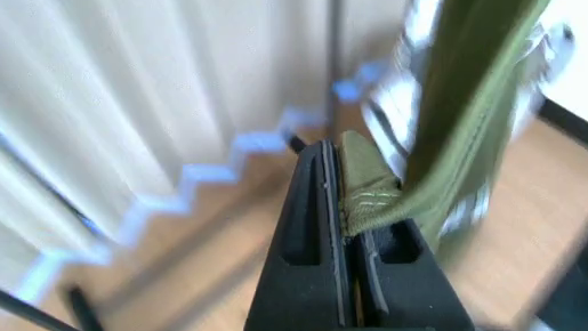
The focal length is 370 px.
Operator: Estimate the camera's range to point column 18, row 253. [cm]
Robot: 91.6 cm
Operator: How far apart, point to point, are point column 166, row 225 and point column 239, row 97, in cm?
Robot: 42.7 cm
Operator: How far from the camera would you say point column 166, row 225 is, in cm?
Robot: 108.5 cm
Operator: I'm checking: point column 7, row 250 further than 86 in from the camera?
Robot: No
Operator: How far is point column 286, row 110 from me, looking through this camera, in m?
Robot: 1.174 m
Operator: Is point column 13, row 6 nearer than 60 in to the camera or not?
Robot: Yes
